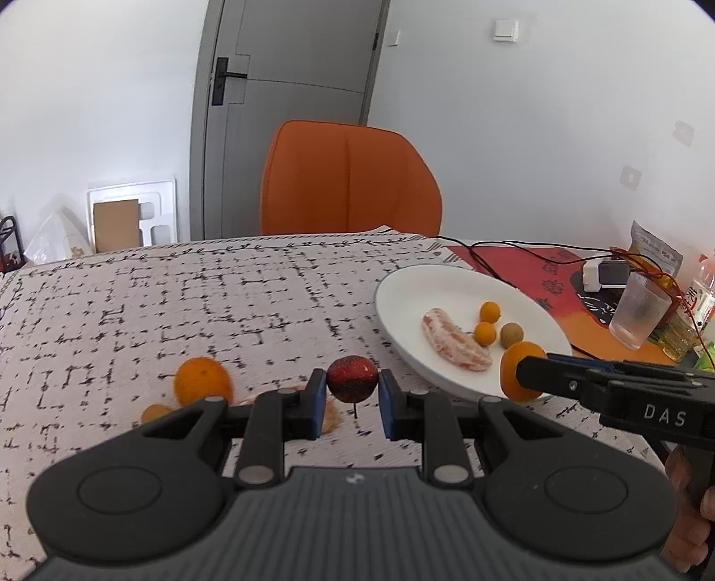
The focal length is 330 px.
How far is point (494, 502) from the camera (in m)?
0.049
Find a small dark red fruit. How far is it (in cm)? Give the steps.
Location: (351, 377)
Edges: (347, 403), (356, 355)
Size in the image = √((356 − 347)² + (403 − 355)²) = 49 px
Real size ≈ 2.1 cm
Distance from the camera = focal length × real size ÷ size in the image = 330 × 2.1 ÷ 49 = 14.1 cm
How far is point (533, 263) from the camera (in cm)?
58.7
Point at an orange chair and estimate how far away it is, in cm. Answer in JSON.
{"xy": [348, 178], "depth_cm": 76.2}
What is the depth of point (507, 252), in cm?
60.7
